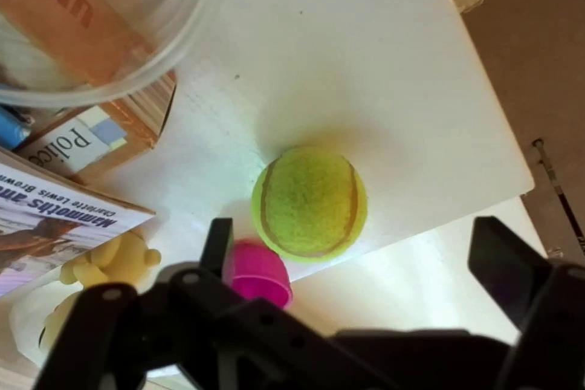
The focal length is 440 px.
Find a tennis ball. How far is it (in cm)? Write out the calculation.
Location: (309, 198)
Edge pixels: (251, 204), (366, 204)
Size in the image = 366 - 251 = 115 px
Actual size ~ 6.0 cm
Depth = focal length * actual size / size in the image = 440 * 6.0 / 115 = 23.0 cm
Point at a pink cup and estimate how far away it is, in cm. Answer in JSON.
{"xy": [256, 277], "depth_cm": 29.6}
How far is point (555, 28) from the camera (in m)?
1.423
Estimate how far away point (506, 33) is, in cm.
142.5
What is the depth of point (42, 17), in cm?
16.0
